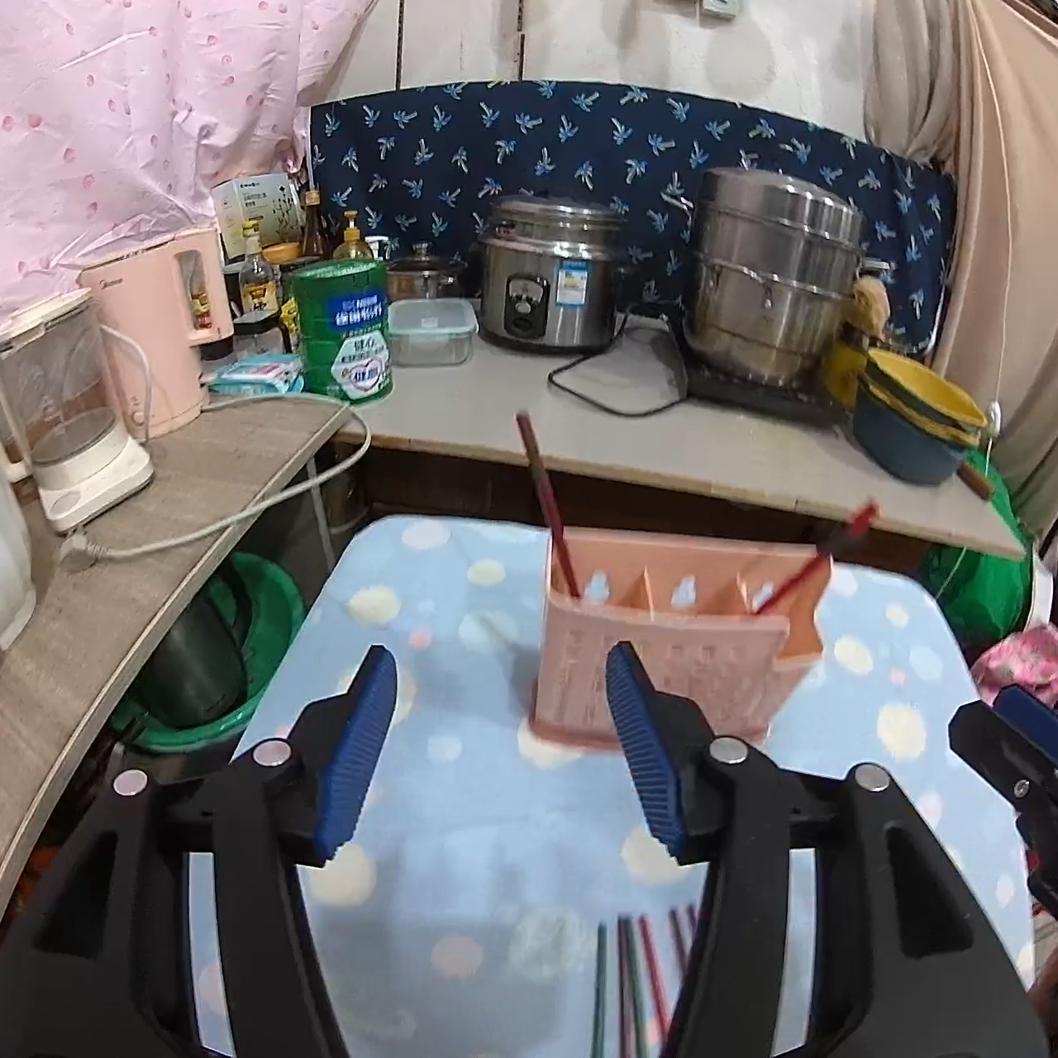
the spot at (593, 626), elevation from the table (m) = 0.13
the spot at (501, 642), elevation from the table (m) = 0.00
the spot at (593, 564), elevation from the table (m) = 0.12
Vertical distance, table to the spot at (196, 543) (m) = 0.07
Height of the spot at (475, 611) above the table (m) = 0.00
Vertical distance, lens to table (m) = 0.34
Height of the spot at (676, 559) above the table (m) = 0.13
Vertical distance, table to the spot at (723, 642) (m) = 0.13
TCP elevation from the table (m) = 0.23
